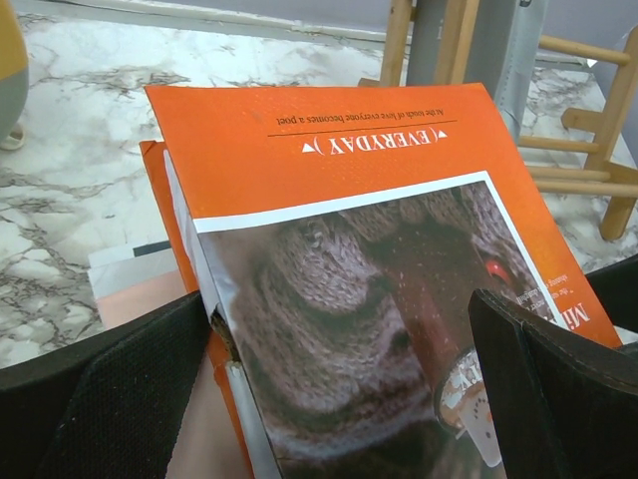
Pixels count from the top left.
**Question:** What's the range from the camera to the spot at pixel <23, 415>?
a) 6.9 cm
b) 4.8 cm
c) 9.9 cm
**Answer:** a) 6.9 cm

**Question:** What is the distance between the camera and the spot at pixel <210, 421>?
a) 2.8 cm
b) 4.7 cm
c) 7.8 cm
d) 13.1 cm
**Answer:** d) 13.1 cm

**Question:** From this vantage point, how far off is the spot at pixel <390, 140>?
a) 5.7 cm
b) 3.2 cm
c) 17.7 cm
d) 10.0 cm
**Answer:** c) 17.7 cm

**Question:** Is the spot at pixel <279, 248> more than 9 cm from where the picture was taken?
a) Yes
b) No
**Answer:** a) Yes

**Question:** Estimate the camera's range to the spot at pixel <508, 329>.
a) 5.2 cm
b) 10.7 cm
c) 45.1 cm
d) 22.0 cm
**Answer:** b) 10.7 cm

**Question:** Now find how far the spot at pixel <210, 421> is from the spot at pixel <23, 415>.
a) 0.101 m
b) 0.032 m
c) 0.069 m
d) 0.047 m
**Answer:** c) 0.069 m

